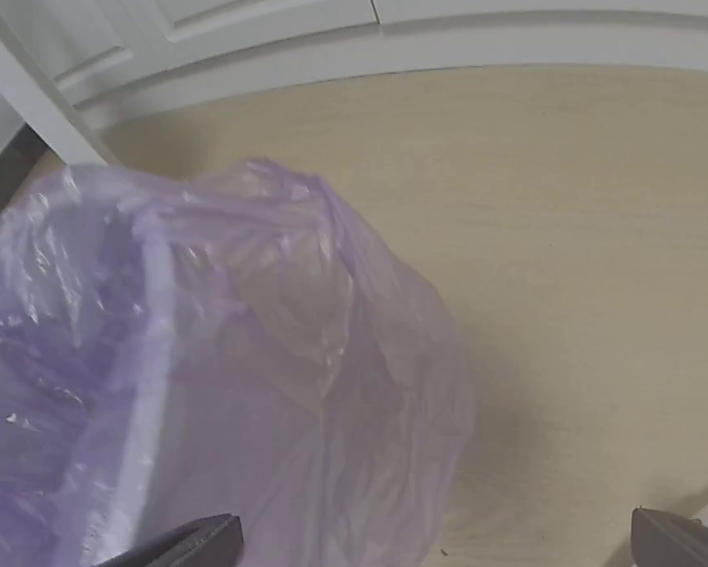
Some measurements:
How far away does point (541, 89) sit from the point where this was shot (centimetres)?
47.1 centimetres
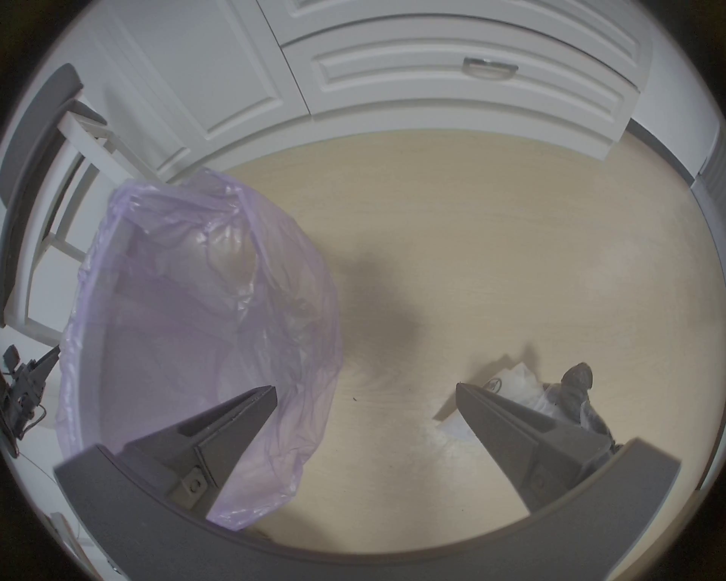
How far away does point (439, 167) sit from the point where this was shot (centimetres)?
32.4 centimetres
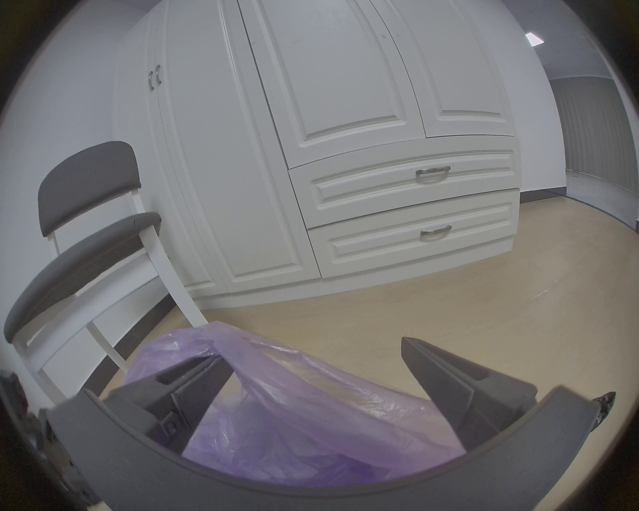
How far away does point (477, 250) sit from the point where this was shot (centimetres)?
49.7 centimetres
